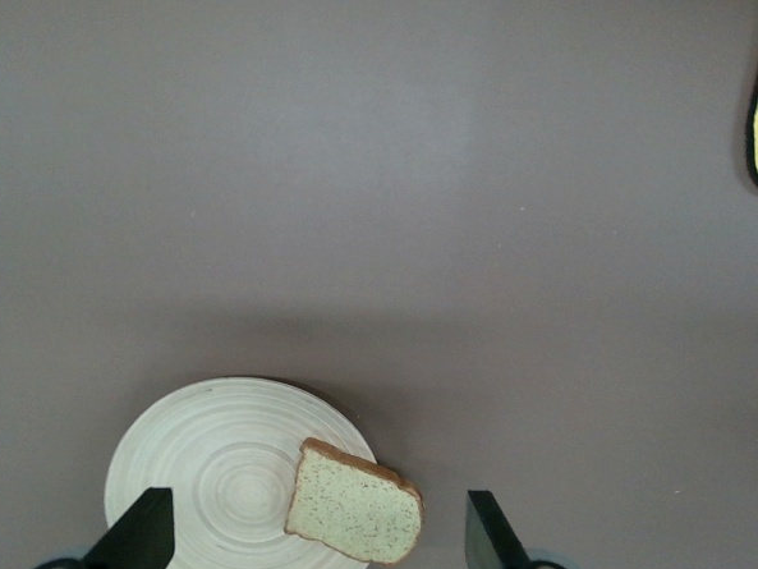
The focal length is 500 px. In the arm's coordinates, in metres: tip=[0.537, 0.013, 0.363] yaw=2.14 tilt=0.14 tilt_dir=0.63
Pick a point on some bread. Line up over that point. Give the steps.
Bread: pixel (353, 505)
Where the gripper would land: (339, 291)
Offset right in the picture ≈ 0.009 m
Offset up in the picture ≈ -0.217 m
Picture right, in the arm's axes = (cos(yaw), sin(yaw)) = (cos(2.14), sin(2.14)) = (-0.539, 0.842)
Picture up, in the arm's axes = (-sin(yaw), cos(yaw)) = (-0.842, -0.539)
Move = offset right · picture right + offset up · picture up = 0.009 · (-0.539, 0.842) + (-0.217) · (-0.842, -0.539) = (0.178, 0.125) m
Goal = tip + move = (0.537, 0.013) + (0.178, 0.125) = (0.715, 0.138) m
Length of the move = √(0.178² + 0.125²) = 0.218 m
Lined up to begin with (within 0.02 m)? 0.218 ≥ 0.02, so no
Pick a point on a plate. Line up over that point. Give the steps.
Plate: pixel (219, 441)
Where the gripper would land: (339, 291)
Offset right in the picture ≈ -0.136 m
Offset up in the picture ≈ -0.161 m
Picture right, in the arm's axes = (cos(yaw), sin(yaw)) = (cos(2.14), sin(2.14)) = (-0.539, 0.842)
Picture up, in the arm's axes = (-sin(yaw), cos(yaw)) = (-0.842, -0.539)
Move = offset right · picture right + offset up · picture up = -0.136 · (-0.539, 0.842) + (-0.161) · (-0.842, -0.539) = (0.209, -0.028) m
Goal = tip + move = (0.537, 0.013) + (0.209, -0.028) = (0.746, -0.015) m
Length of the move = √(0.209² + (-0.028)²) = 0.211 m
Lined up to begin with (within 0.02 m)? 0.211 ≥ 0.02, so no
